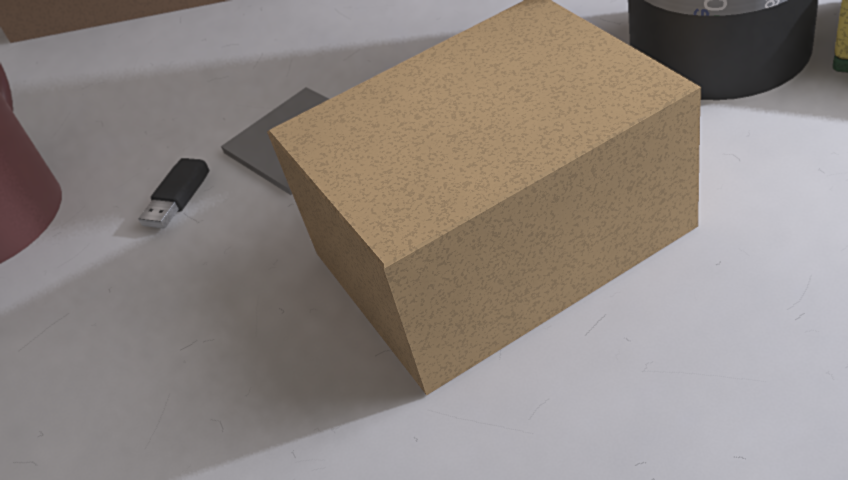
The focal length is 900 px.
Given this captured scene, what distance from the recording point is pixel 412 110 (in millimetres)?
299

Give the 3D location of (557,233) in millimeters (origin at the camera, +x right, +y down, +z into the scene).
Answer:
(42, -2, 281)

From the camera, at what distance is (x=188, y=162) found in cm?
39.8

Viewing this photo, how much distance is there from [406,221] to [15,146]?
20.8cm

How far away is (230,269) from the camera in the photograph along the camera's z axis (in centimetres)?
35.5

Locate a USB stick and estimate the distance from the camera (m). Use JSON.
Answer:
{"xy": [174, 192], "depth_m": 0.384}

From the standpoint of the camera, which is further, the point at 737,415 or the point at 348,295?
the point at 348,295

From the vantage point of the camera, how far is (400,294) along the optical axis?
0.259 metres

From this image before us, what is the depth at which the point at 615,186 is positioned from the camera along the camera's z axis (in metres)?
0.283

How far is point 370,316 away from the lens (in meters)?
0.312

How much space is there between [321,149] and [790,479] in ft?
0.563

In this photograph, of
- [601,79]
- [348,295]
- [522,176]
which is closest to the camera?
[522,176]

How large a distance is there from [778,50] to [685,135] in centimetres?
9.6

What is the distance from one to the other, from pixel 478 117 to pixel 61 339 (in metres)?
0.185

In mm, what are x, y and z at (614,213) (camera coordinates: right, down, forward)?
(62, -9, 291)

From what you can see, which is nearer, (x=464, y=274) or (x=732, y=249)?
(x=464, y=274)

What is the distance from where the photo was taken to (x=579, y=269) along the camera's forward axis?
0.298 m

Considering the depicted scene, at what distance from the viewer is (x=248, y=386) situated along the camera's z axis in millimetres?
311
